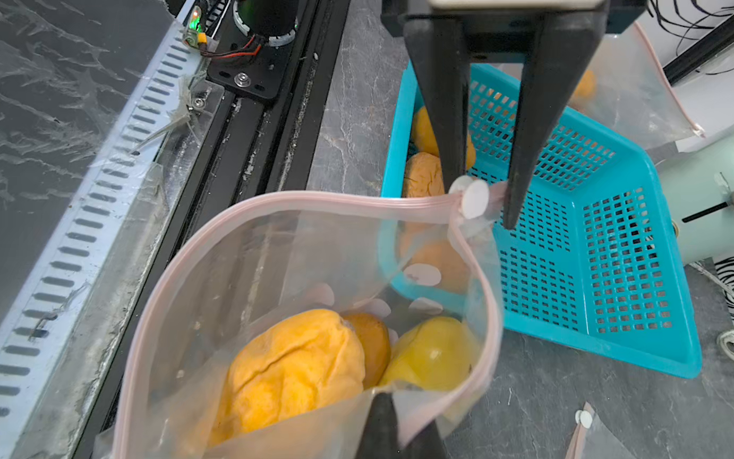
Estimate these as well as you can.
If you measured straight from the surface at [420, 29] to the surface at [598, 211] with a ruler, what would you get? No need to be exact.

~461 millimeters.

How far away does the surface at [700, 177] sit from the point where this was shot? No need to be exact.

~427 millimeters.

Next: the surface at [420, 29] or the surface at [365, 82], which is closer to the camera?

The surface at [420, 29].

